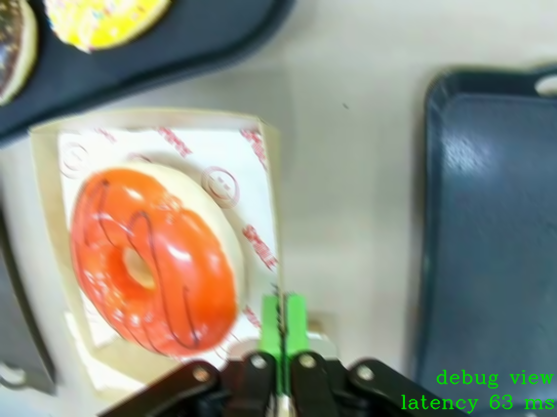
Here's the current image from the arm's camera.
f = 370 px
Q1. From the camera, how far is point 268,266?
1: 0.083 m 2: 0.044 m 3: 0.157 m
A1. 3

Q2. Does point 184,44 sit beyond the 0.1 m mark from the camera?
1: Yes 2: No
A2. 1

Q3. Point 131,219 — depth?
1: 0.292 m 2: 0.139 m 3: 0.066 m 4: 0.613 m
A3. 2

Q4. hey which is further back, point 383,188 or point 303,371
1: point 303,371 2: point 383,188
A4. 2

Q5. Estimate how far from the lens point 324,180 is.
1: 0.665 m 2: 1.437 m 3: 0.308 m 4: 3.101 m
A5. 3

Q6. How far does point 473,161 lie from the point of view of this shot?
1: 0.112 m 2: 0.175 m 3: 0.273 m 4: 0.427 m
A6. 3

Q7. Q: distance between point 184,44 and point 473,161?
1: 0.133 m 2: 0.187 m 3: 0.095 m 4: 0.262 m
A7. 4

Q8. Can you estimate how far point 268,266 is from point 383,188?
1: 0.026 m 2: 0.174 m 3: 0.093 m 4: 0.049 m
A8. 2

